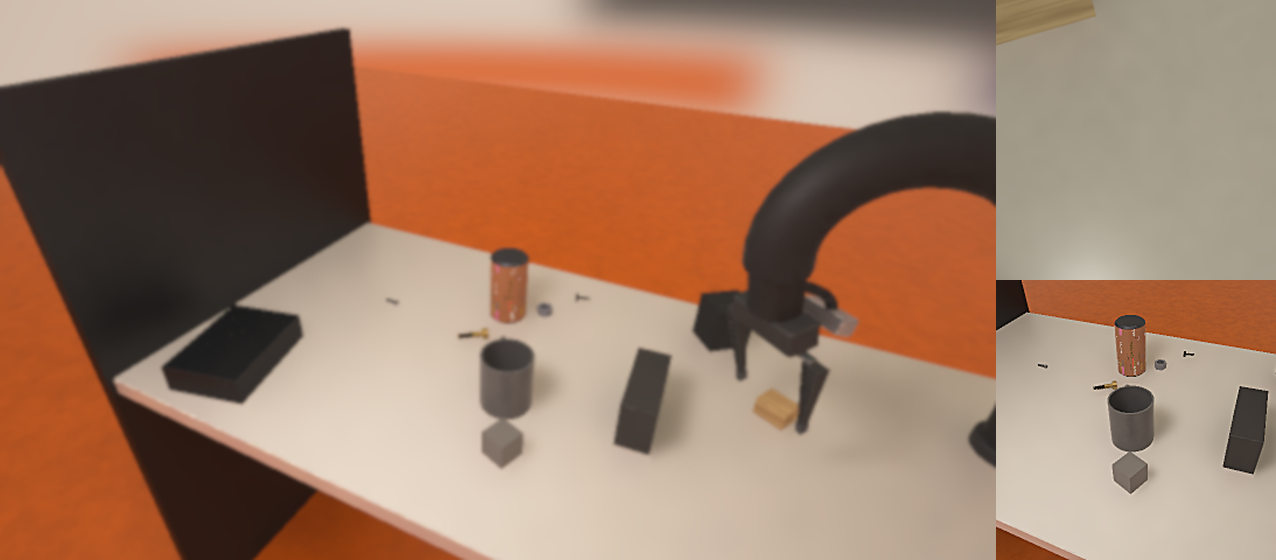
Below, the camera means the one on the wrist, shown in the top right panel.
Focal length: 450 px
What's the depth to the spot at pixel (1078, 69)? (in cm) 17.4 centimetres
Is the spot at pixel (1112, 152) more in the foreground than the spot at pixel (1014, 25)? (yes/no) no
Depth estimate for the spot at pixel (1134, 27), please. (in cm) 17.1 centimetres
Could you tell me how far apart the spot at pixel (1078, 69) and the spot at pixel (1112, 152) really are? (in cm) 3.7 centimetres
